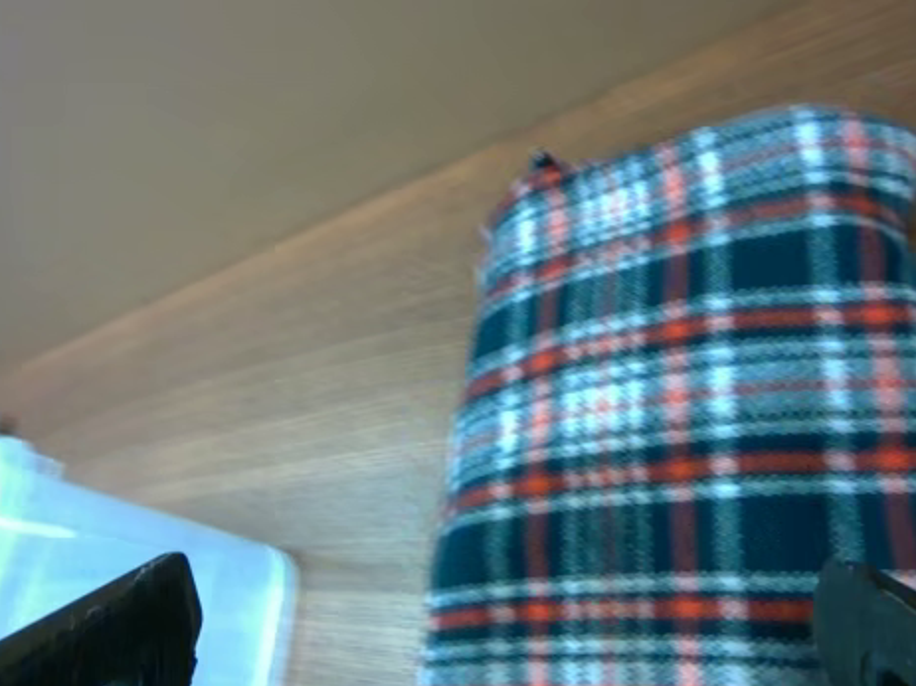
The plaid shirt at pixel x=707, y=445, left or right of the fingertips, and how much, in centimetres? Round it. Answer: 5 centimetres right
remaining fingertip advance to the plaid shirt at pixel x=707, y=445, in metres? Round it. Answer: 0.07 metres
